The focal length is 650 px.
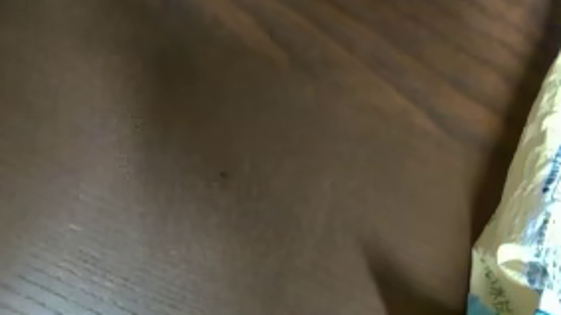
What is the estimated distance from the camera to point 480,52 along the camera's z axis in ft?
0.957

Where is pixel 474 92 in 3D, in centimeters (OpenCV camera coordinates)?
(8.7, -2.9, 29.0)

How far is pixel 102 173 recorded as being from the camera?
0.258m

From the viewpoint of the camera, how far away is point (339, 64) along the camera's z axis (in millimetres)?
279

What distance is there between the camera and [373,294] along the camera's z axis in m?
0.276

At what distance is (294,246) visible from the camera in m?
0.271

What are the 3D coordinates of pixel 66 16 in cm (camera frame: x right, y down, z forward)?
(-8.7, -5.7, 25.9)

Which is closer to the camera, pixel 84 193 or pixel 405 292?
pixel 84 193

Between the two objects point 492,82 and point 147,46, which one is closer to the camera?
point 147,46

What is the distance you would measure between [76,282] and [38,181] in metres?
0.043

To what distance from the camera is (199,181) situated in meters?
0.265

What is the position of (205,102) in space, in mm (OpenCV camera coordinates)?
(-31, -23, 267)

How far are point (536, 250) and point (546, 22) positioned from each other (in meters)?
0.118

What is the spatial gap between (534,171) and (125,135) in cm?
16.1

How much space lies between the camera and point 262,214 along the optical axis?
26.9 centimetres

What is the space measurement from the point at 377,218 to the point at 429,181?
2.9 cm

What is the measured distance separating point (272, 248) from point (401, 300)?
0.061 metres

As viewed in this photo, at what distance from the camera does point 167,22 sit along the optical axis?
10.50 inches

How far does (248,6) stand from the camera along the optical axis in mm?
273

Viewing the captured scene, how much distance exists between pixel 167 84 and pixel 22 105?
0.189ft
